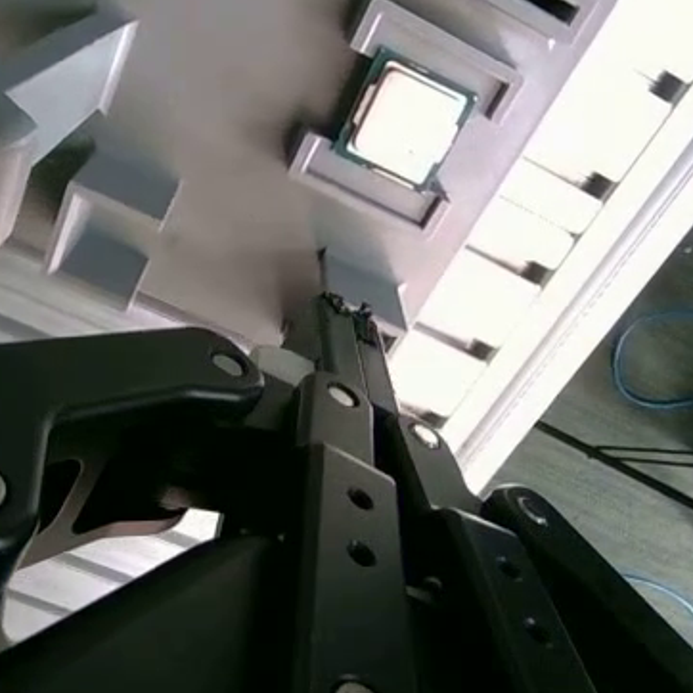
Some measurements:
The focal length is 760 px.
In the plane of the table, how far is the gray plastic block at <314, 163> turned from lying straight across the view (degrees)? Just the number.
28
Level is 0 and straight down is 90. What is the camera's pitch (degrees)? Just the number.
61
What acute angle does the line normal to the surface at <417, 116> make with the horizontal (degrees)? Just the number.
89
